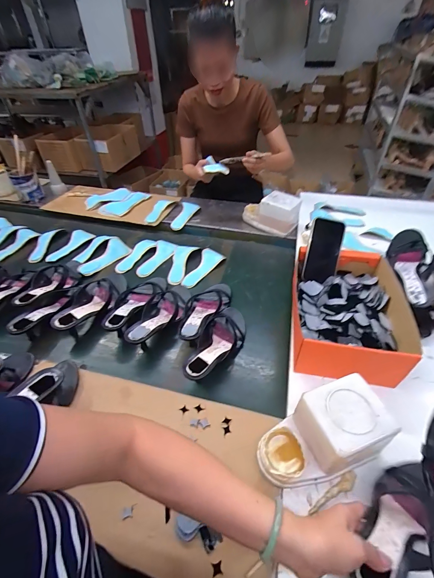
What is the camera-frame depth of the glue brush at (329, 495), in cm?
41.6
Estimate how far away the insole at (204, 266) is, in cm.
85.5
